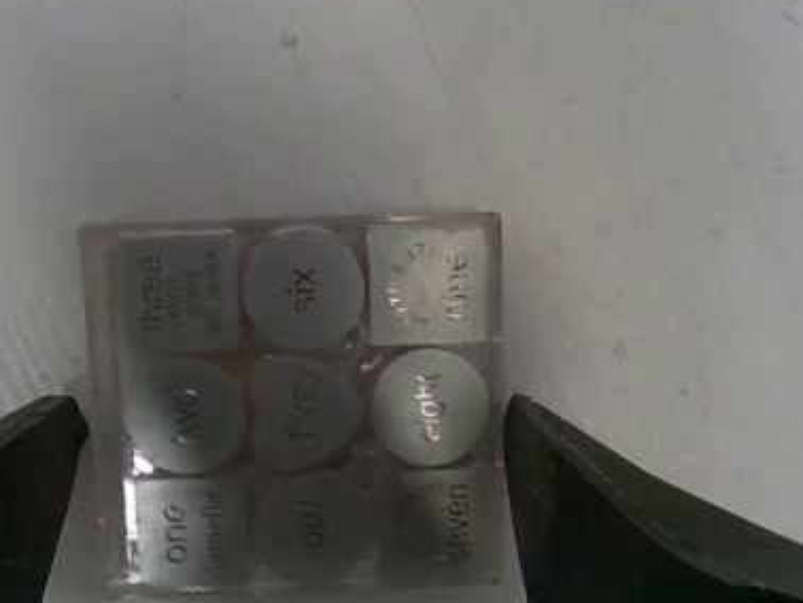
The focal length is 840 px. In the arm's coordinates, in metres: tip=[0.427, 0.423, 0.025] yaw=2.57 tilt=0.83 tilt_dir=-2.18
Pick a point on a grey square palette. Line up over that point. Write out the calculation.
Grey square palette: pixel (294, 406)
Going straight down, the gripper lands at: (288, 419)
Error right in the picture ≈ 0.002 m
Error up in the picture ≈ 0.005 m
Picture right, in the arm's axes = (cos(yaw), sin(yaw)) = (cos(2.57), sin(2.57)) = (-0.841, 0.541)
Picture up, in the arm's axes = (-sin(yaw), cos(yaw)) = (-0.541, -0.841)
Move = error right × picture right + error up × picture up = 0.002 × (-0.841, 0.541) + 0.005 × (-0.541, -0.841) = (-0.004, -0.003) m
New position = tip + move = (0.427, 0.423) + (-0.004, -0.003) = (0.423, 0.420) m
Distance to move = √((-0.004)² + (-0.003)²) = 0.005 m
Already lined up (within 0.02 m)? 0.005 < 0.02, so yes
